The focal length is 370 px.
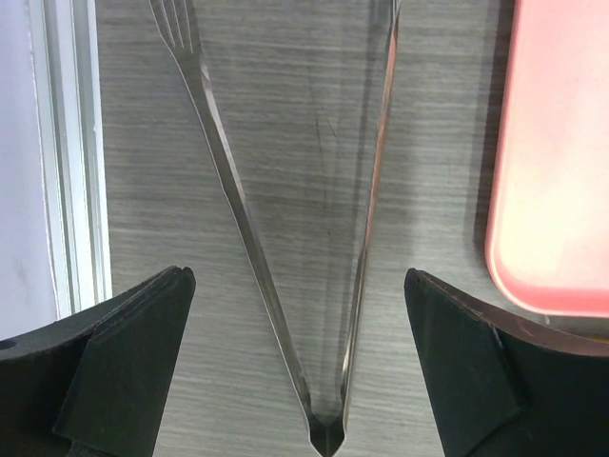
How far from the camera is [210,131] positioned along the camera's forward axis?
190 mm

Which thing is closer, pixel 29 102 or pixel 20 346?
pixel 20 346

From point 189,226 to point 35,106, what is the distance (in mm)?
105

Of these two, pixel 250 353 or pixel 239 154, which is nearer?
pixel 239 154

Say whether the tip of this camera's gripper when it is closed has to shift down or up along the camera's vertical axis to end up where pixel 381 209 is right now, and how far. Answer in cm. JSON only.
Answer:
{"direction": "up", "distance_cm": 2.9}

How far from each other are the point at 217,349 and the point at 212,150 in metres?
0.114

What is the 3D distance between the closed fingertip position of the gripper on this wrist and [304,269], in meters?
0.054

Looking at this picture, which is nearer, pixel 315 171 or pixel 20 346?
pixel 20 346

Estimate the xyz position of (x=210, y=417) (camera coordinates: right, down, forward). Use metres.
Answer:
(-0.059, 0.116, 0.230)

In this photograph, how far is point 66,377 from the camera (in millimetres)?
71

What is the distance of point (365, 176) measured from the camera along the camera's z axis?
0.189 m

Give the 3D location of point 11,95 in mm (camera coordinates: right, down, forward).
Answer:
(-158, -73, 199)

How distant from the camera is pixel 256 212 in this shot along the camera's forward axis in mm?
198

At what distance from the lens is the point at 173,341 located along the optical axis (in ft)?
0.427

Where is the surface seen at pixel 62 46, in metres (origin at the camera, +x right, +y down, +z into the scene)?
(-0.125, -0.095, 0.190)

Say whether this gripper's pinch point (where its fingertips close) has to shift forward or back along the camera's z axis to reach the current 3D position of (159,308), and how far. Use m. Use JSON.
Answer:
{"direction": "back", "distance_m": 0.033}

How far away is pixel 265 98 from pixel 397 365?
161 mm

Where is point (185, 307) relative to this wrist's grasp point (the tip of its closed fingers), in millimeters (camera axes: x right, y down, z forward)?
(-43, 12, -5)

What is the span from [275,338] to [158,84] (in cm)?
15.0

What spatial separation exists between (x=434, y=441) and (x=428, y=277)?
145mm

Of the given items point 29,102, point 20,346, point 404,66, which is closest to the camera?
point 20,346

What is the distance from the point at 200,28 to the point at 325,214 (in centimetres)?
11.0

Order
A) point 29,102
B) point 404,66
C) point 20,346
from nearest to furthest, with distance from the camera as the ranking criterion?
point 20,346 → point 404,66 → point 29,102

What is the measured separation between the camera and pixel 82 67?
0.189 meters

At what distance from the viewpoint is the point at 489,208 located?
0.181 m

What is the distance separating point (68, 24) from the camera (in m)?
0.187

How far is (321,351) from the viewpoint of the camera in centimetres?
21.4
